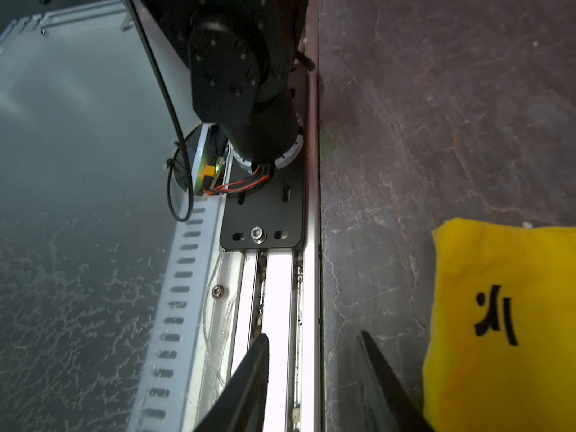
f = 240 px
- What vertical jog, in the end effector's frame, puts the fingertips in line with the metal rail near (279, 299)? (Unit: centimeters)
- It's 5.2 cm down in the gripper's frame.
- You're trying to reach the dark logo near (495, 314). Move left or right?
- The answer is right.
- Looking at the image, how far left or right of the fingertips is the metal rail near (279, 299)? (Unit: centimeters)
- Something like 2.0 cm left.
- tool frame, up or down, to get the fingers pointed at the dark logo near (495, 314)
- It's down in the gripper's frame.
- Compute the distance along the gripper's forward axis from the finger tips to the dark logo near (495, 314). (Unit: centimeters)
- 4.2 cm or so.
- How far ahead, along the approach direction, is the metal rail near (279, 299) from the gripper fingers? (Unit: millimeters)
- Approx. 74 mm.
